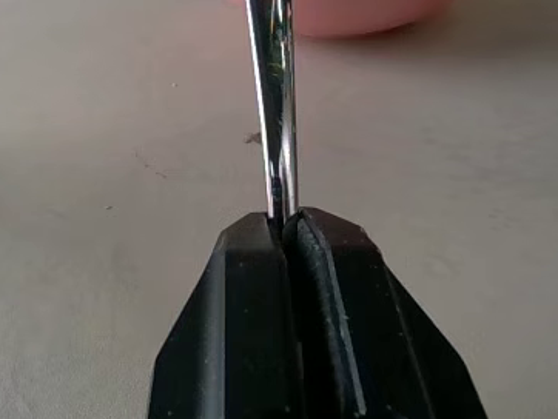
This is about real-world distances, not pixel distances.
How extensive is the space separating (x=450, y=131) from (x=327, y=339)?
146 millimetres

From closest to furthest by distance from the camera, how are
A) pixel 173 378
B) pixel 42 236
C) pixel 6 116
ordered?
pixel 173 378
pixel 42 236
pixel 6 116

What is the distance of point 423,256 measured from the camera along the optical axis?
0.509 ft

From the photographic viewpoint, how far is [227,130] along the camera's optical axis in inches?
8.20

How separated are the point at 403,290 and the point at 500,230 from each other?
0.097 meters

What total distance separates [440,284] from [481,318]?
1.2 cm

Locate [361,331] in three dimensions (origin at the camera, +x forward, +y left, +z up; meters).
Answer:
(0.066, -0.008, -0.013)

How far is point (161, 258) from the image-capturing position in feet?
0.522

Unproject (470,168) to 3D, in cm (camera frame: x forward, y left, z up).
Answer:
(18.3, -5.5, 1.2)

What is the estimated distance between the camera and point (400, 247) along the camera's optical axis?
0.519 feet

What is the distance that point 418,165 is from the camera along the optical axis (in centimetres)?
18.6

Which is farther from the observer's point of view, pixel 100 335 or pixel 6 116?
pixel 6 116

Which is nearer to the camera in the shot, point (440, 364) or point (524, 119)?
point (440, 364)

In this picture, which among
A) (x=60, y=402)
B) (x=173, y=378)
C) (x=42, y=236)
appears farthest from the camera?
(x=42, y=236)

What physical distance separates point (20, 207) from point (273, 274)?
0.136m

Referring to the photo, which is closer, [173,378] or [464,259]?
[173,378]

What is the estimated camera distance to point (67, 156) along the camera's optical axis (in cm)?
20.4

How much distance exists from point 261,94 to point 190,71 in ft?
0.497

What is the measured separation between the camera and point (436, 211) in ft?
0.552

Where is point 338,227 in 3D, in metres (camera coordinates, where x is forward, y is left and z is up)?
(0.086, -0.008, -0.002)

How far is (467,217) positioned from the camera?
0.166 metres

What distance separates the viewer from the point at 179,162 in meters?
0.196
